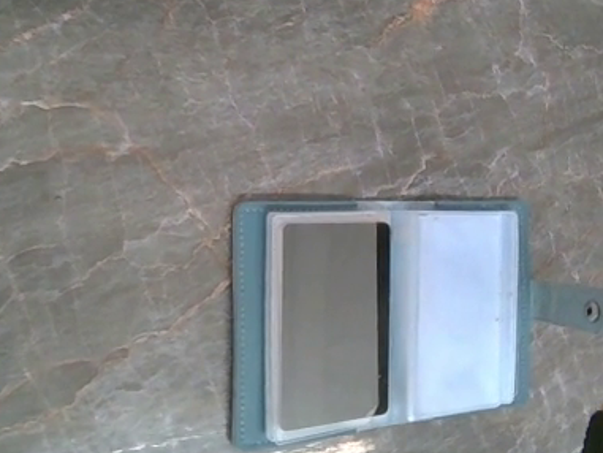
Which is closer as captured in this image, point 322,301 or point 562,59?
point 322,301

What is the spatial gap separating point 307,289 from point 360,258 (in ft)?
0.092

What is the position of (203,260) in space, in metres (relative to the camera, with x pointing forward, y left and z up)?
(0.255, 0.040, -0.014)

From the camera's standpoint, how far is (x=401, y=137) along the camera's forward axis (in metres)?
0.294

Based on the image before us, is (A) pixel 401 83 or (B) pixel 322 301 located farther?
(A) pixel 401 83

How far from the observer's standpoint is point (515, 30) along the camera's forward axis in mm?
320

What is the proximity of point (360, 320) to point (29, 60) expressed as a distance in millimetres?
171

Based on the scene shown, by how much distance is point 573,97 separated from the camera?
340 millimetres

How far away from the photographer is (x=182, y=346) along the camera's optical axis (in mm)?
253

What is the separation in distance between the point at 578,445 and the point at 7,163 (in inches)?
12.80

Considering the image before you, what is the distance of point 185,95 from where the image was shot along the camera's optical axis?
24.8cm

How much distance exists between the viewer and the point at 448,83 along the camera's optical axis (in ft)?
0.996

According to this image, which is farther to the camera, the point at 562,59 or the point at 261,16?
the point at 562,59

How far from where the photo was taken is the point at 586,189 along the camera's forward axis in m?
0.347

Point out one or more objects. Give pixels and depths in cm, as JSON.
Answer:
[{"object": "grey credit card", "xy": [325, 325], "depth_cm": 26.9}, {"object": "card holder", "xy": [470, 290], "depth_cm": 30.3}]

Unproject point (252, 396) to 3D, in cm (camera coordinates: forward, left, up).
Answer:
(26.0, 2.1, -7.0)

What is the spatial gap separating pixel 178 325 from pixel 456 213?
139mm

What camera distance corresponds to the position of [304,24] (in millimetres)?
269
